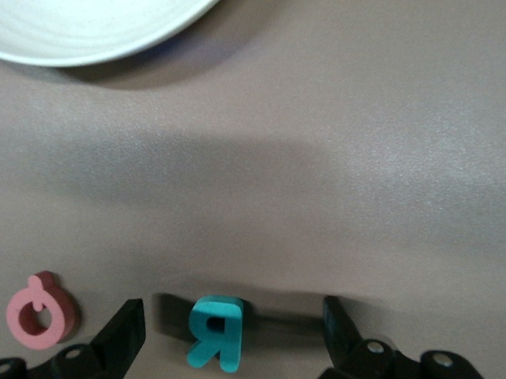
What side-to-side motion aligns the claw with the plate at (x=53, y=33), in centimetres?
Left: 8.4 centimetres
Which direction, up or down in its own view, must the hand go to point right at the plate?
Up
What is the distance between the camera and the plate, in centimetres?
14.2 centimetres
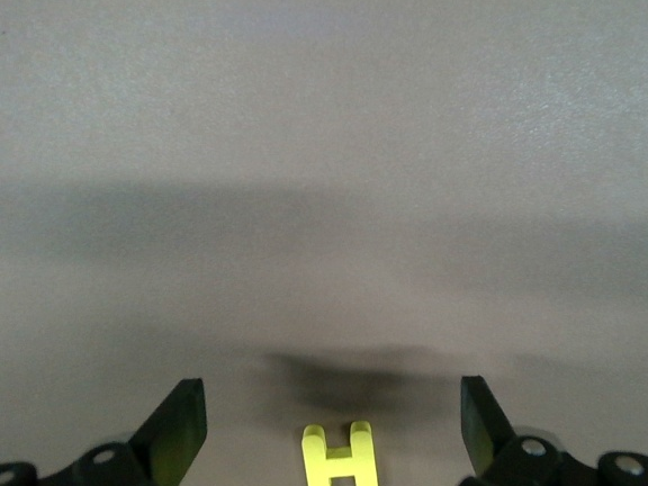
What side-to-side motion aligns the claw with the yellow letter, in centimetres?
Left: 0.4 centimetres
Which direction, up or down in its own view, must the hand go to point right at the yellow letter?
Down
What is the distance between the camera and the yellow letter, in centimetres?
18.0 centimetres
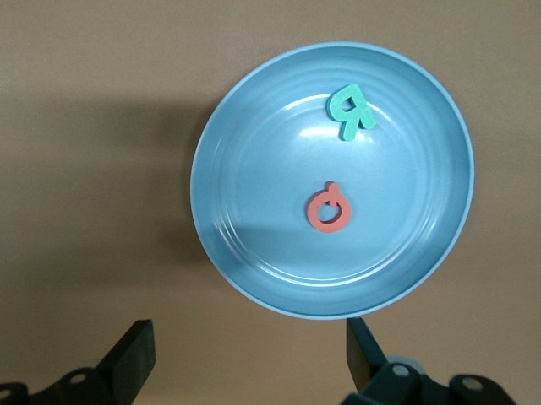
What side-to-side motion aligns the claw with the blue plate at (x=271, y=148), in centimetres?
Right: 1.1 centimetres
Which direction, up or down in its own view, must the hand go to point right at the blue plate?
Up
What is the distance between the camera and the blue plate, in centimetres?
23.5 centimetres
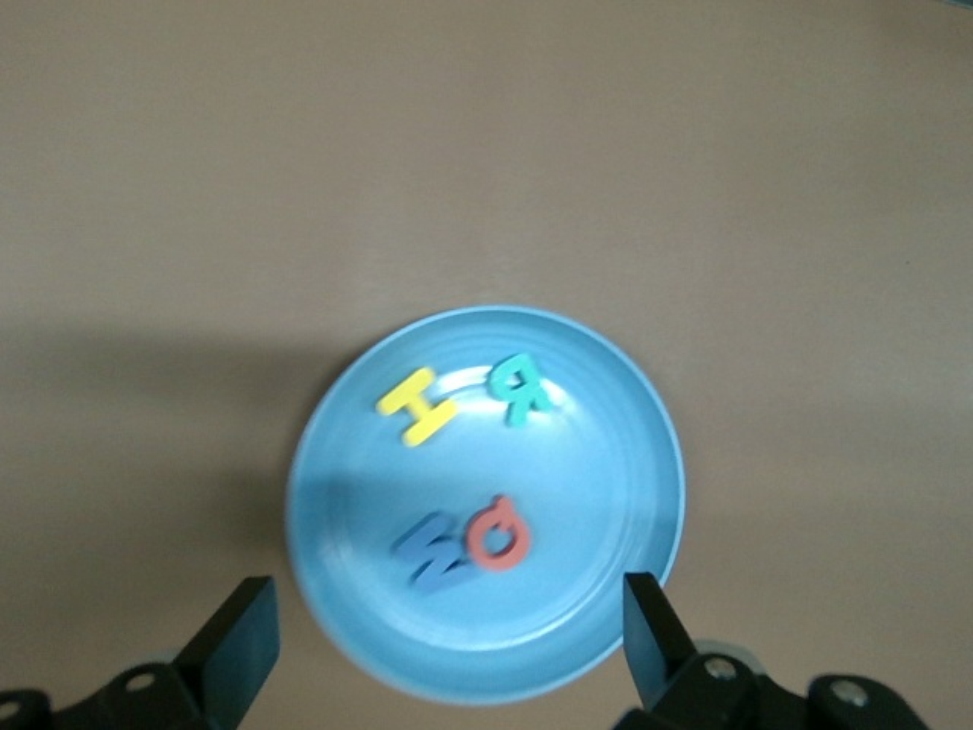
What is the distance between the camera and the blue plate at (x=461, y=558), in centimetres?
30.4 centimetres
